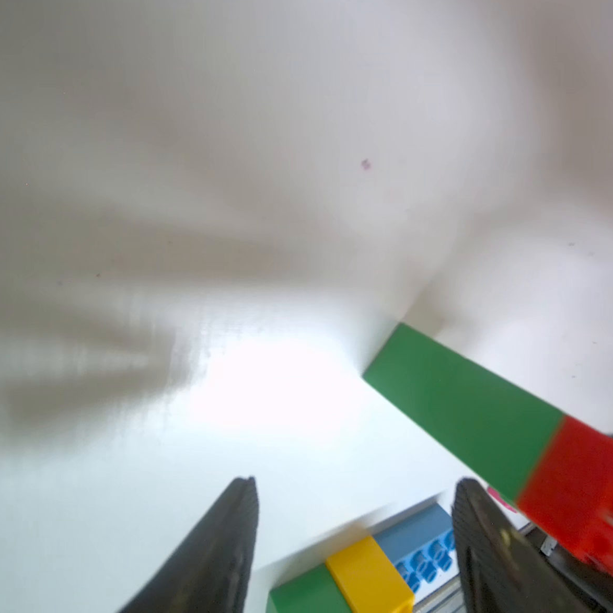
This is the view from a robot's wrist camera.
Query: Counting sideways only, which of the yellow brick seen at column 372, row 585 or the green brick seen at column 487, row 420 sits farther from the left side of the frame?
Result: The green brick
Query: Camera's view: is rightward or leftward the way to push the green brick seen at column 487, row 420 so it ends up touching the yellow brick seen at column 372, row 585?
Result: Leftward
